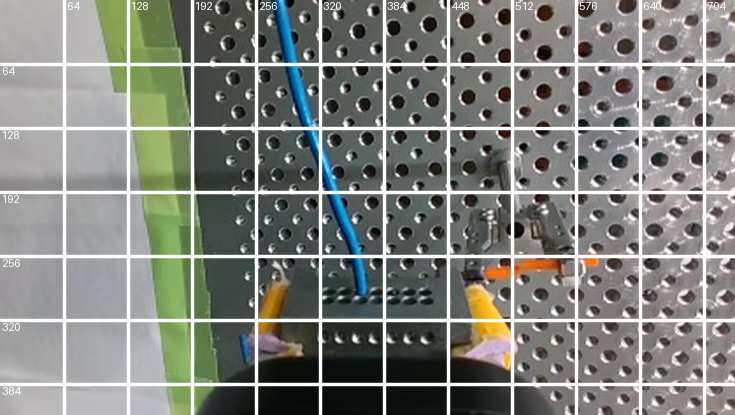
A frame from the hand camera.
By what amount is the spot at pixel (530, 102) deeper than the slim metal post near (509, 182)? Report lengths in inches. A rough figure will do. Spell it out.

Two inches

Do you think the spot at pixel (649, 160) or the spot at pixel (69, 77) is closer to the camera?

The spot at pixel (649, 160)

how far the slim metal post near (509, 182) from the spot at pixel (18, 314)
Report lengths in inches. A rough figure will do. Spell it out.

Sixteen inches

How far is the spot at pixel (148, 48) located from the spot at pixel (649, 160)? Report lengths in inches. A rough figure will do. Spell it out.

Twelve inches

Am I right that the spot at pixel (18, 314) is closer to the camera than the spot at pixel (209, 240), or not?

No

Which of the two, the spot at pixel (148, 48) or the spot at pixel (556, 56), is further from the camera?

The spot at pixel (148, 48)

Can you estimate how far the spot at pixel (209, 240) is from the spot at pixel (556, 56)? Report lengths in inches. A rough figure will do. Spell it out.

Ten inches

